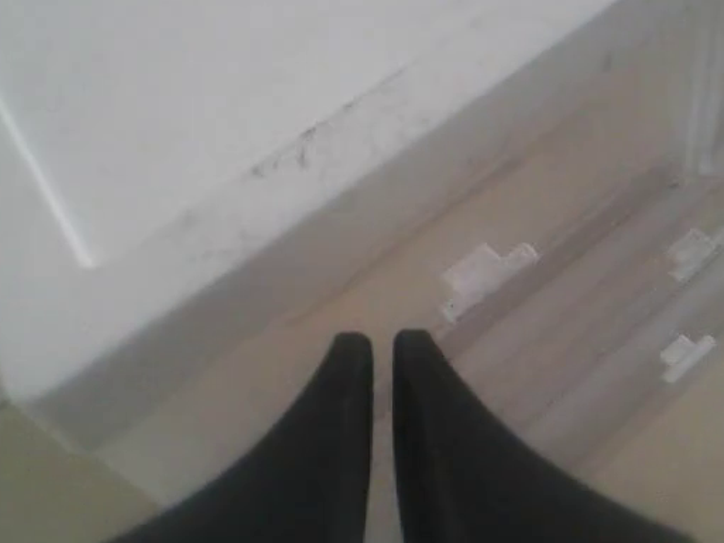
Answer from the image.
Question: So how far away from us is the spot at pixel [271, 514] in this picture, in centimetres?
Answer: The spot at pixel [271, 514] sits about 6.4 cm away.

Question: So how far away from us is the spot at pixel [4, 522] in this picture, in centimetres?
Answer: The spot at pixel [4, 522] sits about 38.2 cm away.

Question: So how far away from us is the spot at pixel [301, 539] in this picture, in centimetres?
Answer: The spot at pixel [301, 539] sits about 5.8 cm away.

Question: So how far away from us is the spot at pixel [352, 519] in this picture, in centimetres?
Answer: The spot at pixel [352, 519] sits about 6.3 cm away.

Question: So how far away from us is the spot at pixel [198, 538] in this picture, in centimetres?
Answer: The spot at pixel [198, 538] sits about 5.9 cm away.

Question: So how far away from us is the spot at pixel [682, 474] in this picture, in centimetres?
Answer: The spot at pixel [682, 474] sits about 29.5 cm away.

